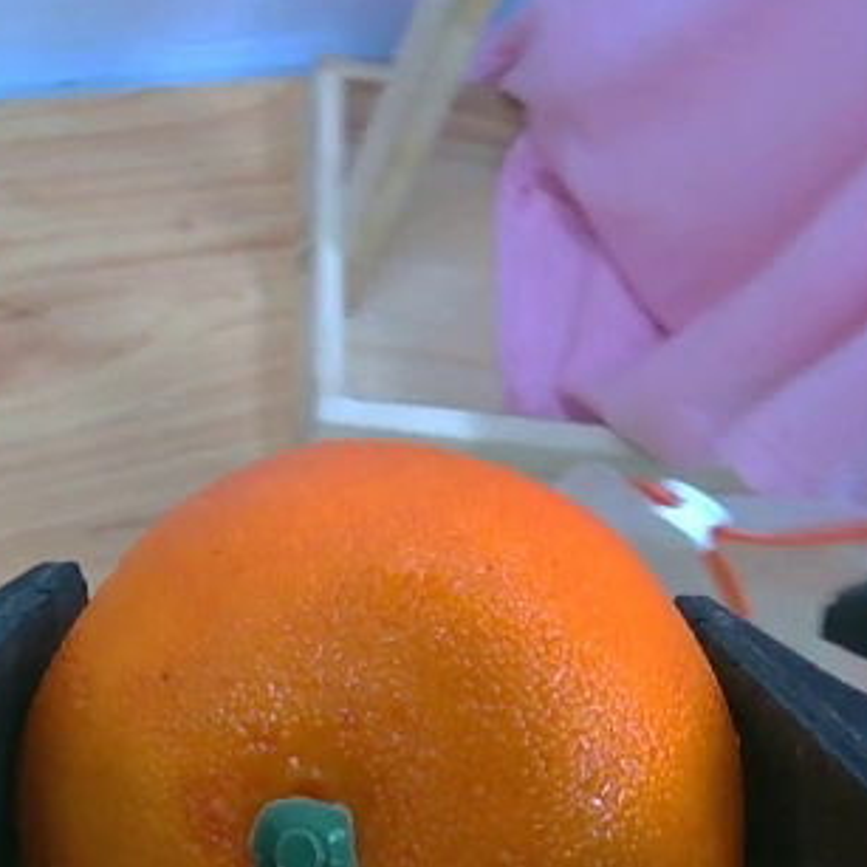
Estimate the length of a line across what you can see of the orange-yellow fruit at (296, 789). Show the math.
Real span: about 7.1 cm
Opposite edges: (21, 789), (738, 789)
Apparent span = 738 - 21 = 717 px
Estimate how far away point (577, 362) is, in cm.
61.0
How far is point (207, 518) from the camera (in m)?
0.113
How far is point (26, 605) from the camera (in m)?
0.130
